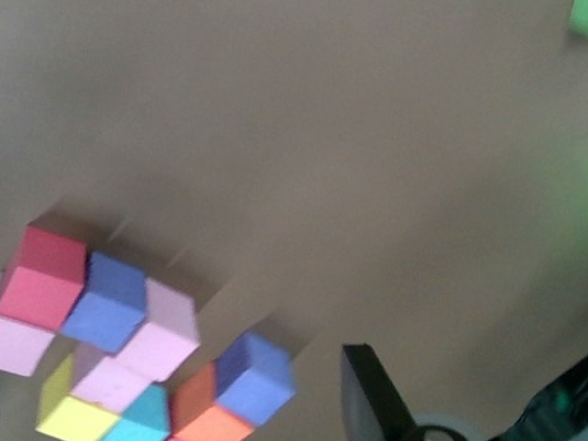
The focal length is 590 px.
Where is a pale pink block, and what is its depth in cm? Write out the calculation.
Pixel: (105, 384)
Endpoints: (74, 365), (135, 399)
Size in the image = √((135 − 74)² + (399 − 365)²) = 70 px
Actual size ≈ 7.1 cm
Distance from the camera = focal length × actual size / size in the image = 590 × 7.1 / 70 = 59.8 cm
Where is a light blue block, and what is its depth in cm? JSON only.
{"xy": [141, 429], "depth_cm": 61.6}
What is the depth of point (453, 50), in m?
0.524
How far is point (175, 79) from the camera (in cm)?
50.3
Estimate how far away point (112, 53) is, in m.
0.486
